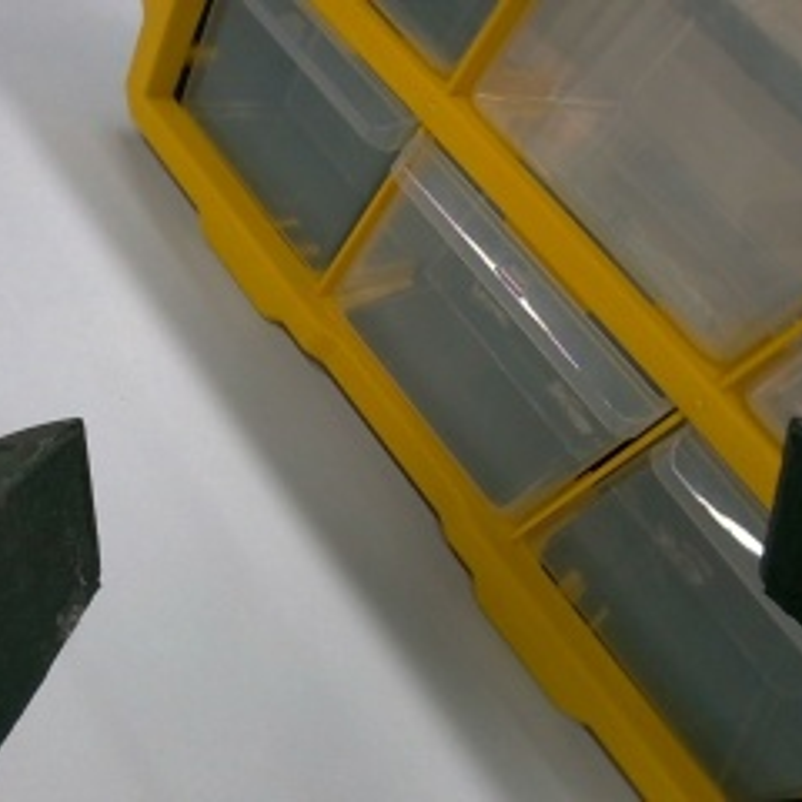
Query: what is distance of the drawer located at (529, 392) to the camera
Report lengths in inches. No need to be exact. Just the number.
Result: 10
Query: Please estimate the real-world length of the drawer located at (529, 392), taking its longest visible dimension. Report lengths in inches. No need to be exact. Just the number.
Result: 4
